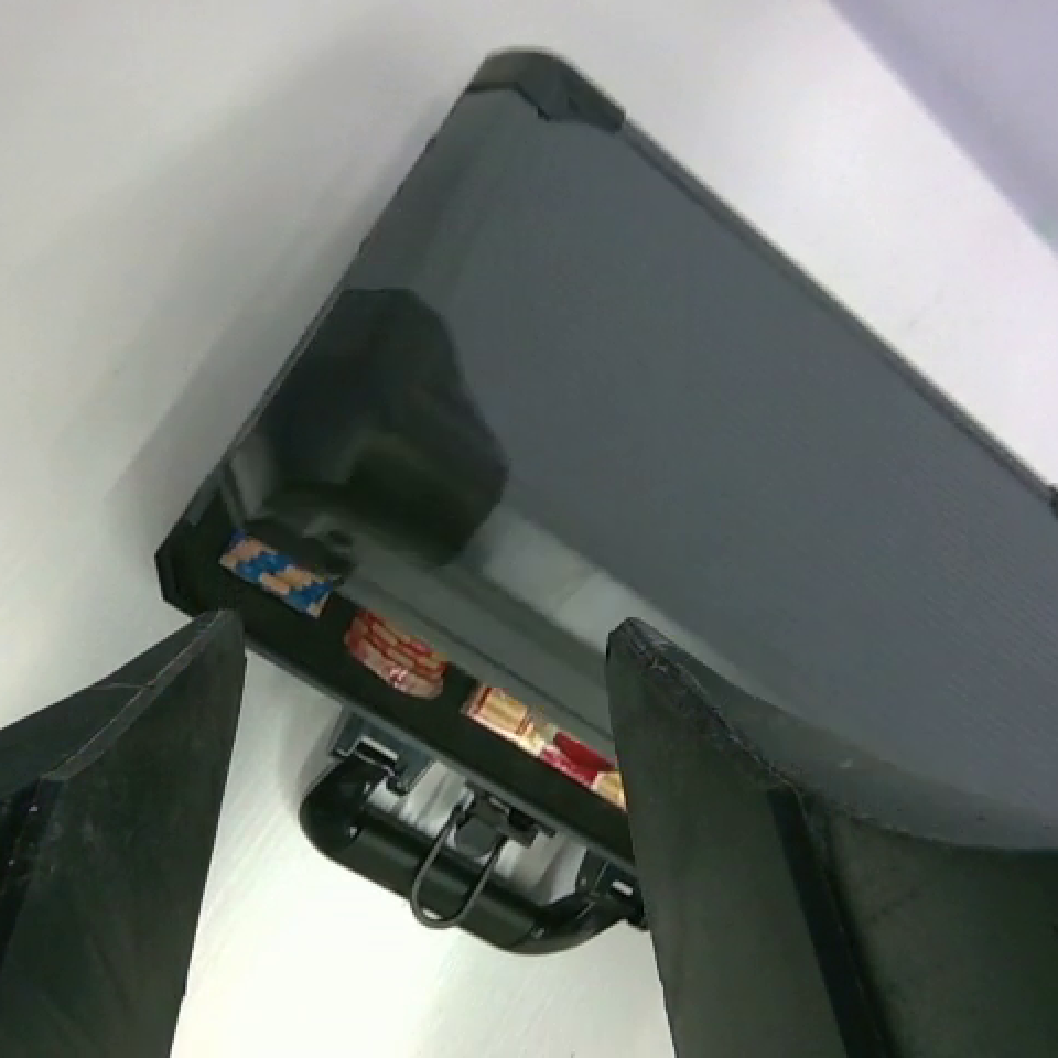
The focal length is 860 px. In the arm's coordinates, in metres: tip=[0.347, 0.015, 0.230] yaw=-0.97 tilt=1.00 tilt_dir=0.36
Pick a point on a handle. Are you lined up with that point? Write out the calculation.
Handle: pixel (450, 891)
Where the gripper would land if it went straight down: (267, 624)
Offset right in the image: about 0.080 m
Offset up in the image: about -0.109 m
Image right, in the arm's axes = (cos(yaw), sin(yaw)) = (cos(-0.97), sin(-0.97)) = (0.565, -0.825)
Image up, in the arm's axes = (-sin(yaw), cos(yaw)) = (0.825, 0.565)
Move = offset right * image right + offset up * image up = 0.080 * (0.565, -0.825) + (-0.109) * (0.825, 0.565) = (-0.045, -0.128) m
New position = tip + move = (0.347, 0.015) + (-0.045, -0.128) = (0.302, -0.113) m
Length of the move = sqrt((-0.045)^2 + (-0.128)^2) = 0.136 m
Lined up (within 0.02 m)? 0.136 >= 0.02, so no
